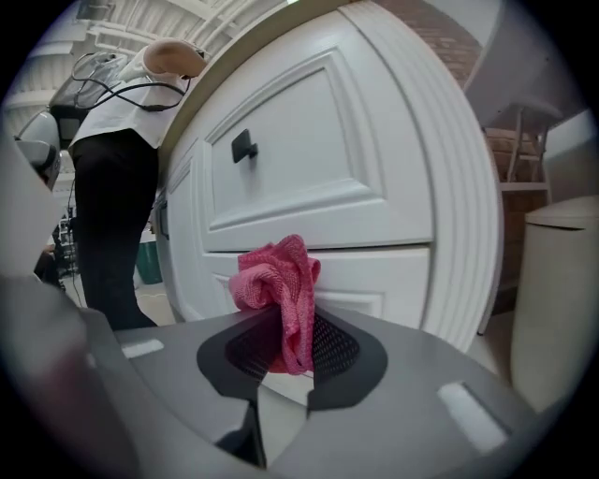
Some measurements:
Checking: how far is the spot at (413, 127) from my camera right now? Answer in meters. roughly 0.065 metres
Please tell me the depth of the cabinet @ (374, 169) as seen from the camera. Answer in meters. roughly 0.086 metres
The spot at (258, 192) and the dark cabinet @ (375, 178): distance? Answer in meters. not visible
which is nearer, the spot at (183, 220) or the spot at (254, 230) the spot at (254, 230)
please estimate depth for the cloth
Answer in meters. roughly 0.096 metres
